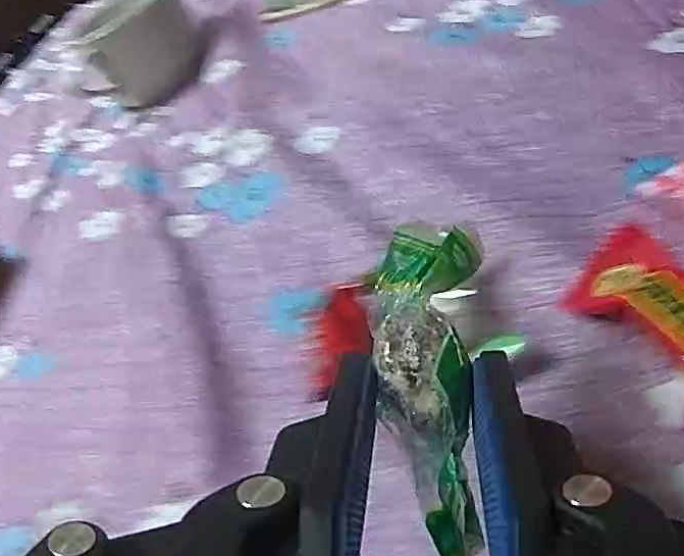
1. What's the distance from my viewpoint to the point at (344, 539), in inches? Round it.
I'd estimate 3 in.
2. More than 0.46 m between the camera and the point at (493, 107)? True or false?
False.
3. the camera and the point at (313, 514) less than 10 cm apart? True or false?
True.
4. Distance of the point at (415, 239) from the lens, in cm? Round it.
Roughly 13 cm.
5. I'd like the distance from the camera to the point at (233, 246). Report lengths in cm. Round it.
It's roughly 27 cm from the lens.
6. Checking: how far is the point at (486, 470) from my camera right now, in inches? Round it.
About 4 in.
